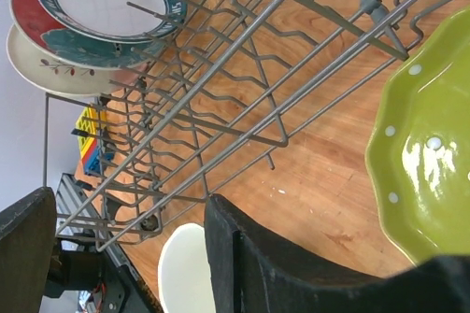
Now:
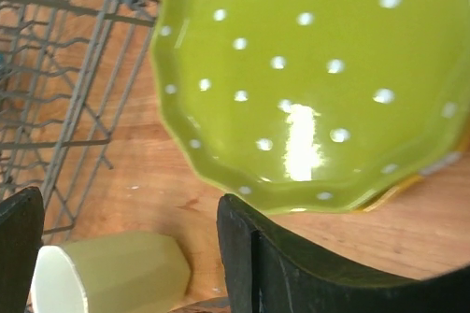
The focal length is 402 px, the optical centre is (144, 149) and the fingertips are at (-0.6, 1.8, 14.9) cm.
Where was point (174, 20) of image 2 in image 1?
[431, 61]
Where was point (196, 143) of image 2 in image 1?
[394, 197]
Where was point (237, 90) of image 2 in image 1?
out of view
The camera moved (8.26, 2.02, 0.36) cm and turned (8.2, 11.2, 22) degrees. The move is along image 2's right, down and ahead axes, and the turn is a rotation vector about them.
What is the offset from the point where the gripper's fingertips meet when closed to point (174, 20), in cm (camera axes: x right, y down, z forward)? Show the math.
Same point in image 1: (431, 61)
Lens distortion: small
With the camera's turn undone = (431, 61) rotated by (-8.2, -11.2, -22) degrees = (285, 51)
Shift in x = 285 - 174 = 111 px
Pixels from centre = 285 - 144 = 141 px
Depth = (focal length · move right - pixels from centre · move ahead) / shift = (402 · 8.26 - 141 · 0.36) / 111 = (3320.52 - 50.76) / 111 = 3269.76 / 111 = 29.5 cm
Right of the camera = (x - centre x) · depth / focal length = (174 - 144) · 29.5 / 402 = 2.2 cm
Down from the camera = (y - centre y) · depth / focal length = (20 - 149) · 29.5 / 402 = -9.5 cm
Offset = (right, down, depth) - fingertips = (2.2, -9.5, 29.5) - (-0.6, 1.8, 14.9) = (2.8, -11.3, 14.6) cm
Between the fingers? no
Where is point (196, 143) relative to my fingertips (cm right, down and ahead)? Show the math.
Same point in image 1: (394, 197)
Lens distortion: small
With the camera's turn undone = (394, 197) rotated by (-8.2, -11.2, -22) degrees = (309, 172)
Shift in x = 309 - 196 = 113 px
Pixels from centre = 309 - 144 = 165 px
Depth = (focal length · move right - pixels from centre · move ahead) / shift = (402 · 8.26 - 165 · 0.36) / 113 = (3320.52 - 59.4) / 113 = 3261.12 / 113 = 28.9 cm
Right of the camera = (x - centre x) · depth / focal length = (196 - 144) · 28.9 / 402 = 3.7 cm
Down from the camera = (y - centre y) · depth / focal length = (143 - 149) · 28.9 / 402 = -0.4 cm
Offset = (right, down, depth) - fingertips = (3.7, -0.4, 28.9) - (-0.6, 1.8, 14.9) = (4.3, -2.2, 14.0) cm
Between the fingers? no
